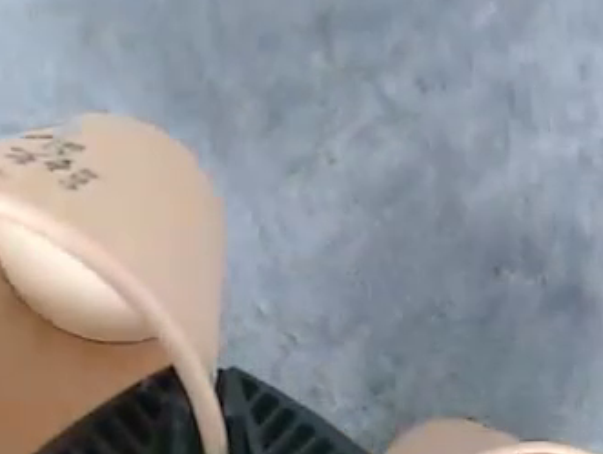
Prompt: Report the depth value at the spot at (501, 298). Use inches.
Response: ~11.1 in

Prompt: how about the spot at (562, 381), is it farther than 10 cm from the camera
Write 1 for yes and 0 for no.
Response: 1

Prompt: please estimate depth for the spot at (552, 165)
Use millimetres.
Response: ~284 mm

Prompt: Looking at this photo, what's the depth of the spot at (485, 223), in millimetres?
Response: ~283 mm

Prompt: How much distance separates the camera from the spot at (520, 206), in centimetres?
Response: ~28.4 cm

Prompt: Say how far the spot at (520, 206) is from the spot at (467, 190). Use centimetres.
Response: ~1.8 cm

